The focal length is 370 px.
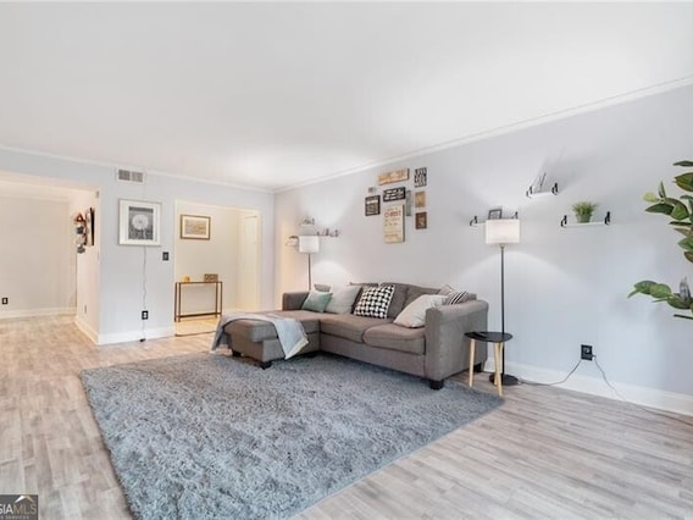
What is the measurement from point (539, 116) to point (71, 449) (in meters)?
4.16

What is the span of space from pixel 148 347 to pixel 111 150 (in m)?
2.38

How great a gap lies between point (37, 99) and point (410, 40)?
2.94 metres

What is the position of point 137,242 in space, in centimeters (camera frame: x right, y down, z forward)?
(-282, -24, 510)

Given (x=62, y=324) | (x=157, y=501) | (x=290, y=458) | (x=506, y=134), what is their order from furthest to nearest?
(x=62, y=324) > (x=506, y=134) > (x=290, y=458) > (x=157, y=501)

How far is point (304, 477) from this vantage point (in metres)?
1.83

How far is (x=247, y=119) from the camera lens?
3.33 metres

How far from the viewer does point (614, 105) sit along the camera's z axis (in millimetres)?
2941

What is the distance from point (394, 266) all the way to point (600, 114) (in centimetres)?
250

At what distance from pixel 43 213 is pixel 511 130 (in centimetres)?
824

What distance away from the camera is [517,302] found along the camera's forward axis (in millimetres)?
3493

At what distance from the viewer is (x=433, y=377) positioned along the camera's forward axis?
10.0 feet

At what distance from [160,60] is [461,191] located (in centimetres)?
289

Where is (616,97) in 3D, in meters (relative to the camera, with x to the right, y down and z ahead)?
(2.10, -1.27, 2.87)

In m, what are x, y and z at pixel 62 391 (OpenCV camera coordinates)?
(-2.31, 1.07, 3.09)

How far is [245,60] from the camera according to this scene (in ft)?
7.80

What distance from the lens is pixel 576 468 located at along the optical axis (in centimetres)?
194

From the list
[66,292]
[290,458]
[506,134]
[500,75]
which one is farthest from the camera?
[66,292]

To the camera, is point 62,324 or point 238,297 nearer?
point 62,324

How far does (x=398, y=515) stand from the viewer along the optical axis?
157 centimetres

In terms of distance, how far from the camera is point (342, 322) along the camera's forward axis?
3.88 metres

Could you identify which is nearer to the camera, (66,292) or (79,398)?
(79,398)
